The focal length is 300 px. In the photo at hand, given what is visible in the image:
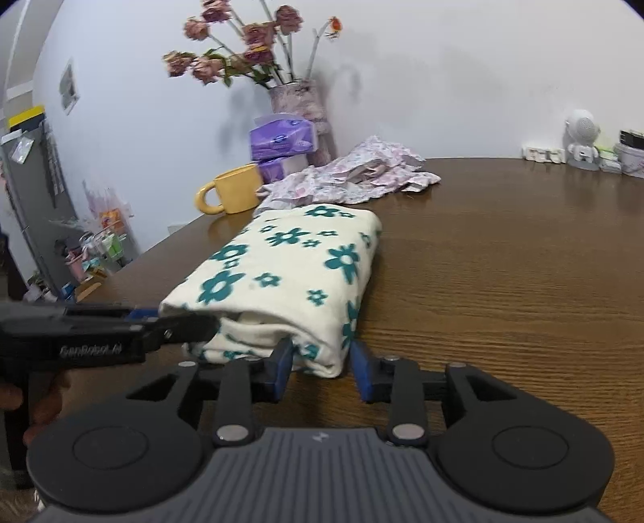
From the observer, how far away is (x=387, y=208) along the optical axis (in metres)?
0.413

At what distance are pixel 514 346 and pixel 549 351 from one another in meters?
0.025

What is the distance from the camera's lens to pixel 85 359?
4.30 inches

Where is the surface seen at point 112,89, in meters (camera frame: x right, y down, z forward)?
(-1.044, -0.918, 1.020)

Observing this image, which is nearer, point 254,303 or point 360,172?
point 254,303

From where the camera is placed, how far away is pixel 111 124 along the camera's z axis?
1154 millimetres

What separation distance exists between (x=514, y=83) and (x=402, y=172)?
389 mm

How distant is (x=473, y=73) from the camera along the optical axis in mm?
512

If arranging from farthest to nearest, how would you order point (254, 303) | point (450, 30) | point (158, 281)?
point (450, 30) > point (158, 281) > point (254, 303)

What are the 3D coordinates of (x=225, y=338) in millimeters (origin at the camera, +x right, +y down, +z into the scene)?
(-62, 42, 183)

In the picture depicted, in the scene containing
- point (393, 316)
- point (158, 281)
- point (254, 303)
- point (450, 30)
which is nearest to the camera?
point (254, 303)

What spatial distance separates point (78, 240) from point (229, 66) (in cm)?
202.7

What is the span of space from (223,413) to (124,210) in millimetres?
1857

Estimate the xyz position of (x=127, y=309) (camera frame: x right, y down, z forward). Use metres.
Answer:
(-0.147, 0.028, 0.193)

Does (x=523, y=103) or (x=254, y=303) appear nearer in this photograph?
(x=254, y=303)

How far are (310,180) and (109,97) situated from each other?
55.58 inches

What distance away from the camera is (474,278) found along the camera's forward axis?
230mm

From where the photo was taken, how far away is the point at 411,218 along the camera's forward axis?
14.32 inches

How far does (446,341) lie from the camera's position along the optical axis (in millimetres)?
181

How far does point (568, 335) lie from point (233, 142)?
3.323 ft

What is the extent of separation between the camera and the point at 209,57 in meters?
0.521

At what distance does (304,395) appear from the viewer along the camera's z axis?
0.171m

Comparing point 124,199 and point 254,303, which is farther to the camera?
point 124,199
